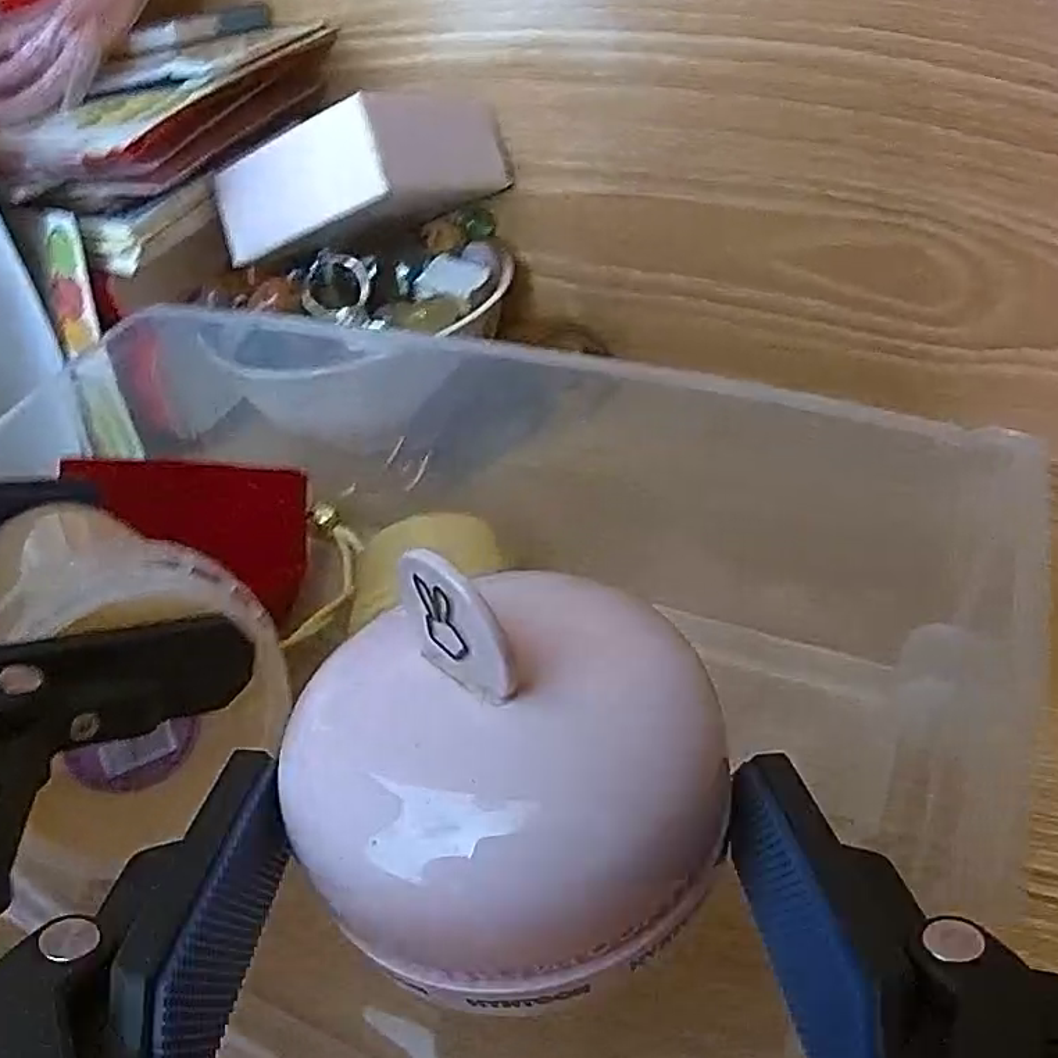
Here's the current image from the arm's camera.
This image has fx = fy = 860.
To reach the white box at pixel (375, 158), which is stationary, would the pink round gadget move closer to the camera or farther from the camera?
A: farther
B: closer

A

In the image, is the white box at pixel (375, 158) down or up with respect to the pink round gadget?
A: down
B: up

B

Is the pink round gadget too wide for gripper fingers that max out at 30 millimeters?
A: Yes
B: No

A

